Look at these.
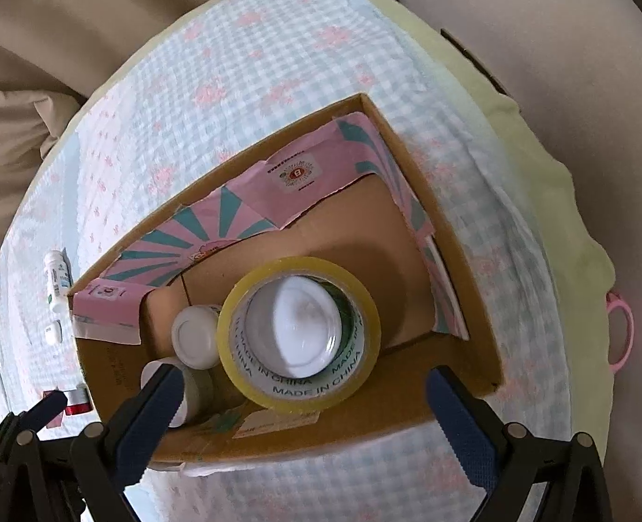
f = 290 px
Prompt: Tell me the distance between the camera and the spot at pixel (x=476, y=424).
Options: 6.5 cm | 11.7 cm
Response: 6.5 cm

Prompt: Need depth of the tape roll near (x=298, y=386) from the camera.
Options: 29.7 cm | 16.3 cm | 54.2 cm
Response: 16.3 cm

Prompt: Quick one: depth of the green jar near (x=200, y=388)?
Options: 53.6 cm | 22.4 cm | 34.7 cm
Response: 22.4 cm

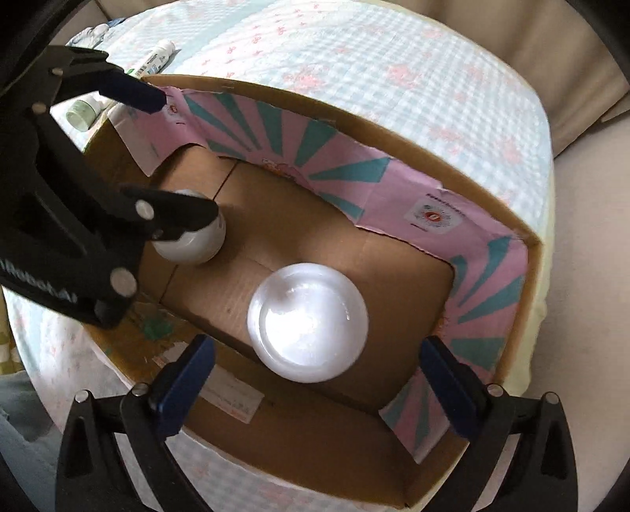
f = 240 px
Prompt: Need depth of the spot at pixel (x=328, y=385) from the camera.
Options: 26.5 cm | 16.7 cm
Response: 16.7 cm

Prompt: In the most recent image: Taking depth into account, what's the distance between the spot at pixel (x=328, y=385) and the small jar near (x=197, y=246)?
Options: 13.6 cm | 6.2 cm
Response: 13.6 cm

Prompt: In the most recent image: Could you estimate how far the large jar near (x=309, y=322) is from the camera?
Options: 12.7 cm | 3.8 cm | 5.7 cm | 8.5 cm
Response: 12.7 cm

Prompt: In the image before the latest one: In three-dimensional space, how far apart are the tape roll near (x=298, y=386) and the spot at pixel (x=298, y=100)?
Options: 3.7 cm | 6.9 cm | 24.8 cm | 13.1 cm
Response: 24.8 cm

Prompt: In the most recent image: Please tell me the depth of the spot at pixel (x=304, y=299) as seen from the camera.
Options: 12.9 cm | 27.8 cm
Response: 12.9 cm

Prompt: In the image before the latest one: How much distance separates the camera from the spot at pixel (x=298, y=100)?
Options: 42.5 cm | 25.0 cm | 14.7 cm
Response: 25.0 cm

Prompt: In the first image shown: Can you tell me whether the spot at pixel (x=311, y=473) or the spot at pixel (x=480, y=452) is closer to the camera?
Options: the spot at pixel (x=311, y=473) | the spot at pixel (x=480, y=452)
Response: the spot at pixel (x=480, y=452)

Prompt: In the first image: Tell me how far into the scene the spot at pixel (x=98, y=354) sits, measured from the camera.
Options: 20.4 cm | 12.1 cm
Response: 20.4 cm

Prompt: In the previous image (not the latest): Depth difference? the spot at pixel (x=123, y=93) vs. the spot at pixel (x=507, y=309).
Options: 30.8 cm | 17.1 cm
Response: 17.1 cm

